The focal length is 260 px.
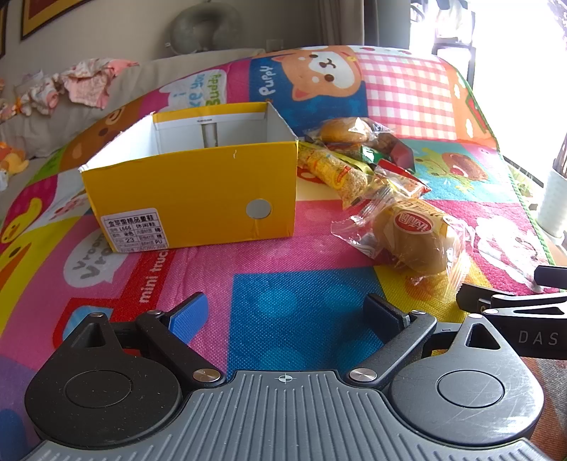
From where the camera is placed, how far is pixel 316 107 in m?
0.394

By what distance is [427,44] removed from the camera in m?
2.062

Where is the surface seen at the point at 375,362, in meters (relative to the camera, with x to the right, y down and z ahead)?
(0.025, 0.036, 0.066)

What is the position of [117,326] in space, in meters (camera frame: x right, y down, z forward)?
(-0.069, 0.036, 0.086)

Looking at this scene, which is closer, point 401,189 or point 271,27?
point 401,189

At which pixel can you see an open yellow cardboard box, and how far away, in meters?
(191, 187), 0.165 meters

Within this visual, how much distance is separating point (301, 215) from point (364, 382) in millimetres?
188

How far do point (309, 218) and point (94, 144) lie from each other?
1.419ft

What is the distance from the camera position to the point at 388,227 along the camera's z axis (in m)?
0.175

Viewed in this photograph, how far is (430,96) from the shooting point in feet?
1.321

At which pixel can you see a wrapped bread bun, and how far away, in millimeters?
[414,234], 159 millimeters

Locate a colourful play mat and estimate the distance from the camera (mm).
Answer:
(283,312), 154 mm

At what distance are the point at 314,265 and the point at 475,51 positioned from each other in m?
2.902

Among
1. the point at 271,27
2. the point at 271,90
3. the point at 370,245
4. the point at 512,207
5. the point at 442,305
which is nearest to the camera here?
the point at 442,305

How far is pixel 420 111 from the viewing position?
0.406m

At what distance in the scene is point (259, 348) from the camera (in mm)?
134

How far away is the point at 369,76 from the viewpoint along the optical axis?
0.391 meters

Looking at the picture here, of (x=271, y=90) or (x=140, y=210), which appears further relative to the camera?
(x=271, y=90)

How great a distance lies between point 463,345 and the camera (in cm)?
6.6

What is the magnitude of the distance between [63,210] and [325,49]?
528mm
